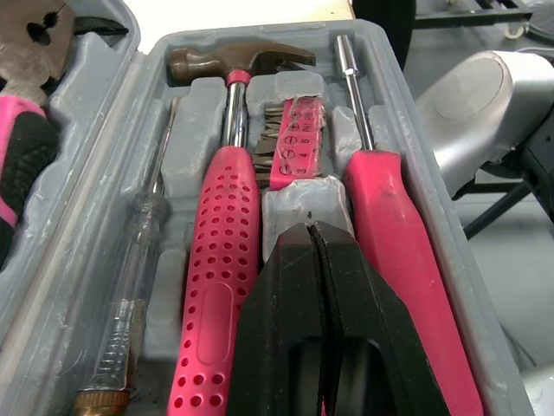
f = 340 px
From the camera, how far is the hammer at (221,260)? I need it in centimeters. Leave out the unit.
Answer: 10
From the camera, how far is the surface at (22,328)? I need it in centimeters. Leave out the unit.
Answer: 9
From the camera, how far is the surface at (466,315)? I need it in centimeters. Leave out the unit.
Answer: 9
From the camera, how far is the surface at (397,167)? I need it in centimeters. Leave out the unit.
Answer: 12
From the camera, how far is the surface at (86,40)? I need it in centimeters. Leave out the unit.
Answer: 16
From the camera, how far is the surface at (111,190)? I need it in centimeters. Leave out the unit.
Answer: 12
